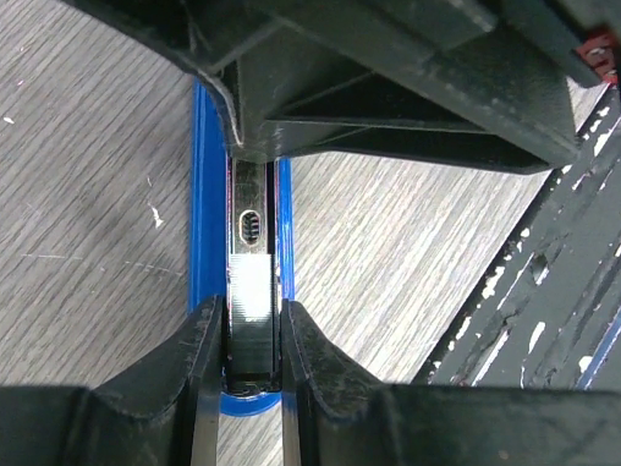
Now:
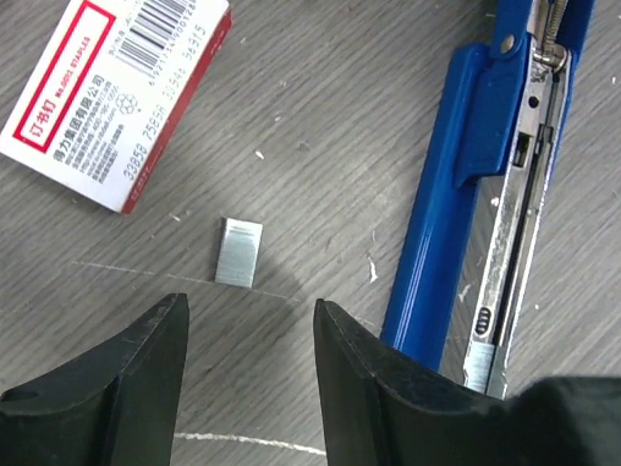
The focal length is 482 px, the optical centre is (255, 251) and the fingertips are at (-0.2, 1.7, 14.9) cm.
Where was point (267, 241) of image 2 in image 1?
[34, 203]
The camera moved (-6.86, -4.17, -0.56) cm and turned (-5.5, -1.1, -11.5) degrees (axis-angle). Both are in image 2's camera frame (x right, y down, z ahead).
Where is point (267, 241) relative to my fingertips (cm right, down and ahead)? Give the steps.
In image 1: (34, 203)
Lens distortion: small
With the camera's turn undone = (34, 203) rotated by (5.5, 1.1, 11.5) degrees = (60, 114)
Parallax in x = 60 - 267 = -207 px
Pixels from centre = 60 - 255 = -195 px
Depth = (focal length * move right - pixels from centre * move ahead) / parallax = (482 * (-6.86) - (-195) * (-0.56)) / (-207) = (-3306.52 - 109.2) / (-207) = -3415.72 / (-207) = 16.5 cm
Right of the camera = (x - centre x) * depth / focal length = (267 - 255) * 16.5 / 482 = 0.4 cm
Down from the camera = (y - centre y) * depth / focal length = (241 - 251) * 16.5 / 482 = -0.3 cm
From the fingertips = (right, down, depth) - fingertips = (0.4, -0.3, 16.5) - (-0.2, 1.7, 14.9) = (0.6, -2.0, 1.6) cm
Between the fingers? no
